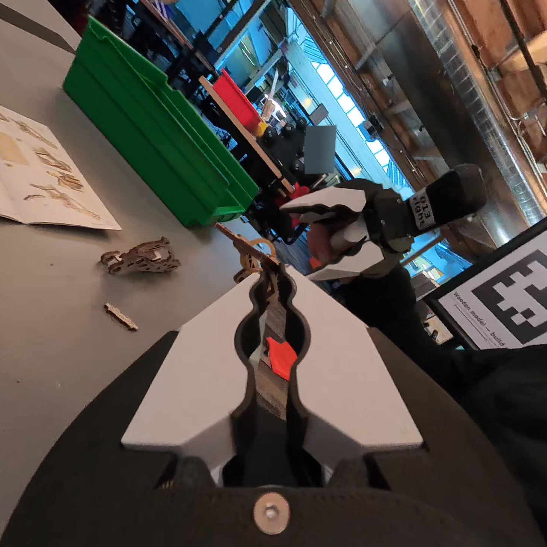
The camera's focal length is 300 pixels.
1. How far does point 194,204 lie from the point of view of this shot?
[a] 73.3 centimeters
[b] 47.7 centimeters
b
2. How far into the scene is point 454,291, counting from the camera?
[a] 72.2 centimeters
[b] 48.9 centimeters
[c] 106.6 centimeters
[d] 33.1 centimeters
a
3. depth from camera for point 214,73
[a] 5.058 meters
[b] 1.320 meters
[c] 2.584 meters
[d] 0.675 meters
a
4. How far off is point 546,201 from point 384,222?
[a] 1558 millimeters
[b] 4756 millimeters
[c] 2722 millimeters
b
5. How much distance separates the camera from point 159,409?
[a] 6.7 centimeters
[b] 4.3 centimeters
a
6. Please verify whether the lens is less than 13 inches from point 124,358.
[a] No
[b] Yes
b
